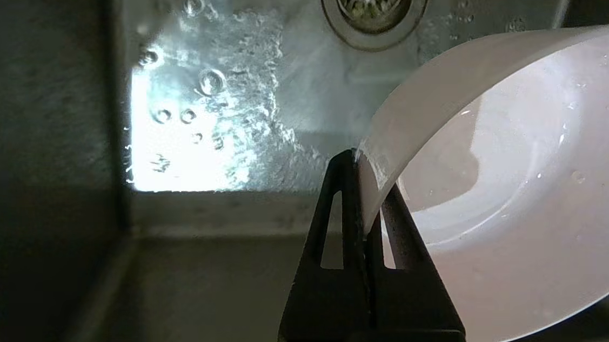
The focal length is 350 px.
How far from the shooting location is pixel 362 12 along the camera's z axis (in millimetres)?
365

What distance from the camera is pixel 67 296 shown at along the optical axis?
0.245 meters

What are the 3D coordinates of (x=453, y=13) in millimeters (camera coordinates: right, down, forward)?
(164, -174, 380)

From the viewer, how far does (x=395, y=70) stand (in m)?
0.388

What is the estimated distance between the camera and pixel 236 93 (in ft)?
1.185

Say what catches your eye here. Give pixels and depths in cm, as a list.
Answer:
- wet sink [179,142]: 36.3 cm

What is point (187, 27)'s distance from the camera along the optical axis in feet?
1.098

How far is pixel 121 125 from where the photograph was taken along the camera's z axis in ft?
1.138

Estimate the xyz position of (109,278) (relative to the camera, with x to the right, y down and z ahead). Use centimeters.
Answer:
(-17.1, 9.5, 31.3)

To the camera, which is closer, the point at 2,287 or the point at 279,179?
the point at 2,287

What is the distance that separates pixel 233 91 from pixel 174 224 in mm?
156

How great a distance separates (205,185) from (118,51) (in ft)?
0.491

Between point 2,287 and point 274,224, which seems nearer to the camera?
point 2,287

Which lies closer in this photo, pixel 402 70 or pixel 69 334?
pixel 69 334

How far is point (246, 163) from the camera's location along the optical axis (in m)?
0.384

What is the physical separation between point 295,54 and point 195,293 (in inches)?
9.86

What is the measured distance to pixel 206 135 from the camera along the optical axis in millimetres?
366

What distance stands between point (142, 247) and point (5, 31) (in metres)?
0.241
